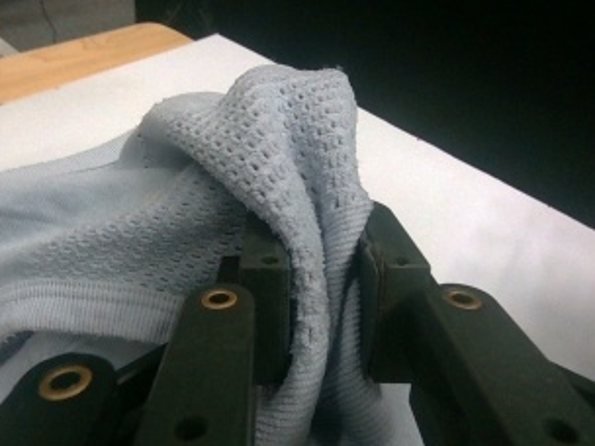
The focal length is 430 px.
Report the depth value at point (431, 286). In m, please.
Roughly 0.077 m from the viewpoint.

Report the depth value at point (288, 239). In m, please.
Roughly 0.085 m from the viewpoint.

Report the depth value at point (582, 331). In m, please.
Roughly 0.285 m from the viewpoint.

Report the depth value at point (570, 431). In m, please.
Roughly 0.049 m from the viewpoint.

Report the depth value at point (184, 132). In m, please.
Roughly 0.093 m from the viewpoint.

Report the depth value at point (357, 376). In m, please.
Roughly 0.087 m from the viewpoint.

